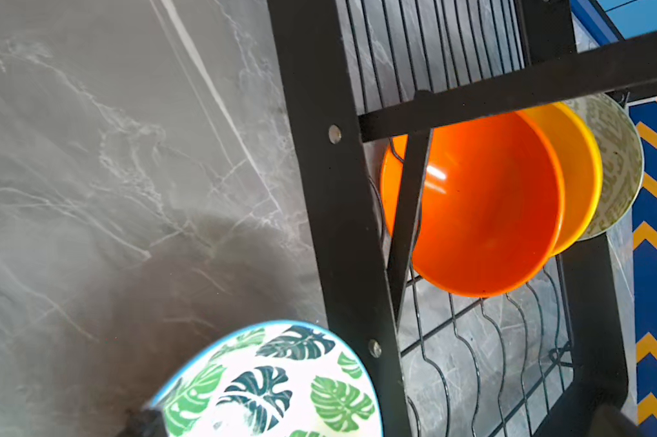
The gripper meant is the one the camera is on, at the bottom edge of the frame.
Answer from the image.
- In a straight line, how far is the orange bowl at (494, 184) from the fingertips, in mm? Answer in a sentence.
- Right now, the orange bowl at (494, 184) is 193 mm from the gripper tips.
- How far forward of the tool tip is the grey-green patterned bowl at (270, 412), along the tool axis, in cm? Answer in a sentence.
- The fingertips would draw even with the grey-green patterned bowl at (270, 412) after a forward move of 8.2 cm.
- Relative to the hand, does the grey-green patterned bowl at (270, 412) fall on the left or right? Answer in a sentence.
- Aligning the TCP with the grey-green patterned bowl at (270, 412) requires a shift to the left.
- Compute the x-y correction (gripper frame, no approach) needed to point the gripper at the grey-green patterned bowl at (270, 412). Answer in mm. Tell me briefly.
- You'd move 56 mm to the left and 102 mm down.
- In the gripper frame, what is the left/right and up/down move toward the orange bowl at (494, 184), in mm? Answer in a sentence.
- It's 68 mm to the right and 31 mm down in the gripper's frame.
